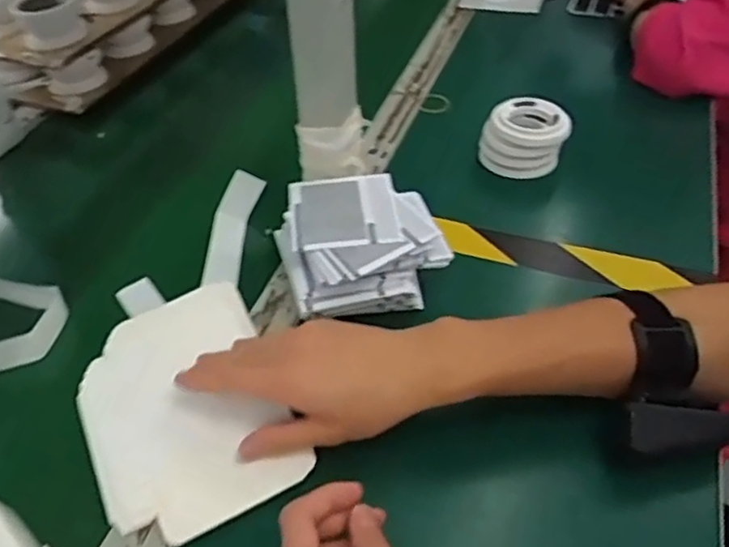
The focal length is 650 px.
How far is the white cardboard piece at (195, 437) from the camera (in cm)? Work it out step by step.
Edge pixels: (132, 318), (228, 522)
Real size ≈ 16.4 cm
Size in pixels = √((228 − 132)² + (522 − 318)²) = 225 px
Depth = focal length × real size / size in pixels = 650 × 16.4 / 225 = 47.4 cm
